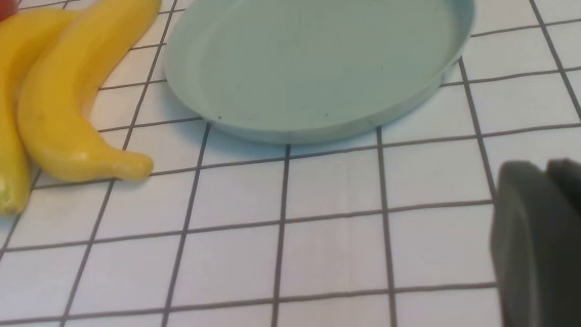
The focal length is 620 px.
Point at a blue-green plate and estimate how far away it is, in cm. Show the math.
Location: (320, 40)
Edge pixels: (168, 80), (474, 4)
Size in pixels = √((474 − 168)² + (80 − 4)²) = 315 px
Real size ≈ 19.4 cm
Distance = focal length × real size / size in pixels = 620 × 19.4 / 315 = 38.2 cm
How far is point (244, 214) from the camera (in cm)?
31.5
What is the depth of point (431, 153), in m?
0.319
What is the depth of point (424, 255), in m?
0.275
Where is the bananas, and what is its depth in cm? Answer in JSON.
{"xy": [69, 82], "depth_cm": 37.6}
